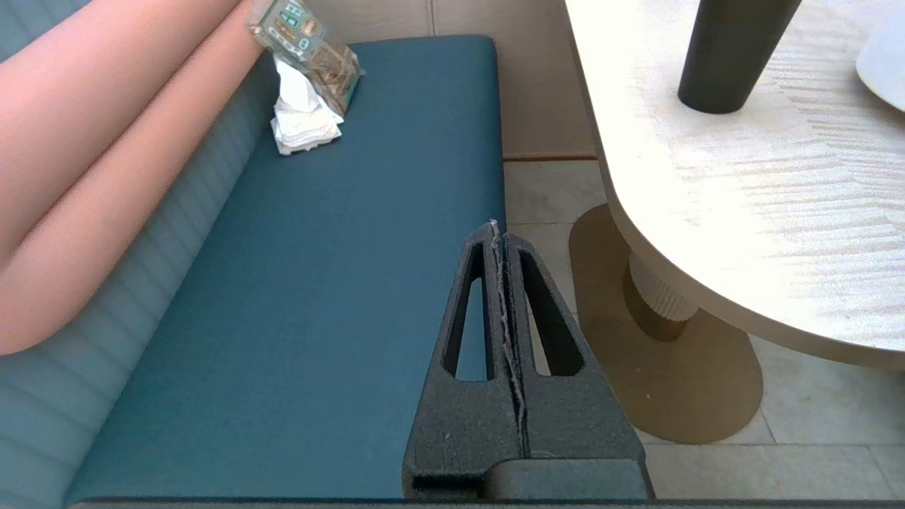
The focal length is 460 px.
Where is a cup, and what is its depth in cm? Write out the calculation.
Position in the image: (728, 56)
Edge pixels: (690, 40), (769, 60)
Size in pixels = √((769 - 690)² + (60 - 40)²) = 81 px
Physical size ≈ 6.7 cm
Depth = focal length · physical size / size in pixels = 460 · 6.7 / 81 = 38.0 cm
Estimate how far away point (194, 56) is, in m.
0.706
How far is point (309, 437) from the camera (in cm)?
51.7
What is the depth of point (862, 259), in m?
0.310
